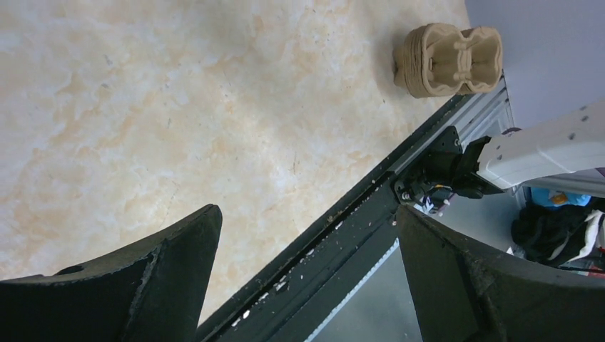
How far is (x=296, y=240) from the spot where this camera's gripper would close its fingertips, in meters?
0.322

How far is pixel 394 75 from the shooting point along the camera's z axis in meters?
0.521

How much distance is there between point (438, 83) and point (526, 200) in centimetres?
55.7

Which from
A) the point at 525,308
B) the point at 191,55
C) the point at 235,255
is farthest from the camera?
the point at 235,255

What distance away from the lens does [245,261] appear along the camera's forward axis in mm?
417

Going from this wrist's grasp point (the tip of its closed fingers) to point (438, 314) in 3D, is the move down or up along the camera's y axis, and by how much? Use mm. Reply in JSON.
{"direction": "down", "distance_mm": 28}

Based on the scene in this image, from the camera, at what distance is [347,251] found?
0.512 m

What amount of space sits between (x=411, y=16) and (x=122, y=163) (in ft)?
1.629

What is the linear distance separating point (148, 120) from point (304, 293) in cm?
32.9

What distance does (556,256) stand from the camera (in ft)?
2.640

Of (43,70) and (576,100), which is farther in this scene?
(576,100)

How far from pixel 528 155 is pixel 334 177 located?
9.91 inches

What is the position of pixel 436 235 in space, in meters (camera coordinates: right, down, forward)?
(0.043, 0.022, 0.103)

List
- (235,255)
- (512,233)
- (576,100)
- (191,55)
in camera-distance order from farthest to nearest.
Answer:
(512,233) → (576,100) → (235,255) → (191,55)

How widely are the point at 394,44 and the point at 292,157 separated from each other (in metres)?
0.265

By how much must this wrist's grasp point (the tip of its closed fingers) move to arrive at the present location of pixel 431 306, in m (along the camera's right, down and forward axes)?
(0.043, 0.028, -0.043)

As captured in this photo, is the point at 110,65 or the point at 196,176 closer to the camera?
the point at 110,65

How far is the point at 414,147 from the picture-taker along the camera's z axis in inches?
22.49

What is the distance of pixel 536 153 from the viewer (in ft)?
1.153

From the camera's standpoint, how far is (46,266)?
0.303 meters

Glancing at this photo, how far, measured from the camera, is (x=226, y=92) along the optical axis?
0.375 metres

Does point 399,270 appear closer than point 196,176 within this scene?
No

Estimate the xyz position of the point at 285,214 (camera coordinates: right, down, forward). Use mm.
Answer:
(-31, 63, 442)

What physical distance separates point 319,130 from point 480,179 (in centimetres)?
25.4

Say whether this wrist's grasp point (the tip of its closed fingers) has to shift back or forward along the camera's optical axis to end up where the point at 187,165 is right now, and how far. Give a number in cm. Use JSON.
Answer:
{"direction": "forward", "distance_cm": 21.3}

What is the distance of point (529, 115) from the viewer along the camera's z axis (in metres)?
0.716

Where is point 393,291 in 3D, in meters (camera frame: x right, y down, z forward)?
(0.162, 0.227, 0.579)
